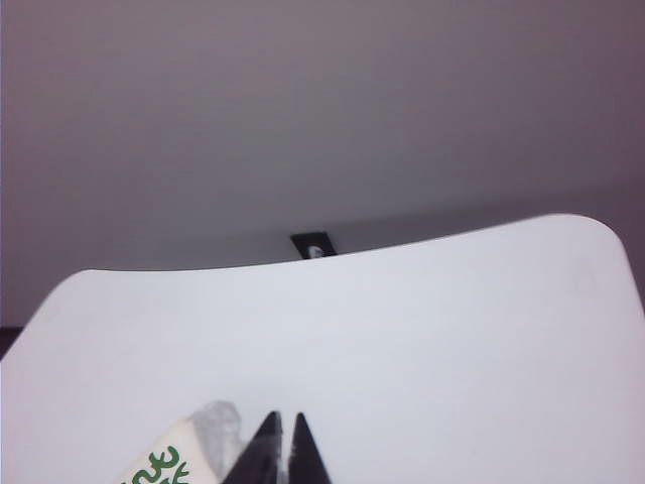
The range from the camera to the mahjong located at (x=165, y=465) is 332 mm.
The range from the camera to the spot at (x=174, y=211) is 1056 mm.
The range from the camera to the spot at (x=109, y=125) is 899 mm.
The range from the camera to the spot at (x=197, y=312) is 535 mm.
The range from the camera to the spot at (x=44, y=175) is 1055 mm.
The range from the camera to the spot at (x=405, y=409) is 364 mm.
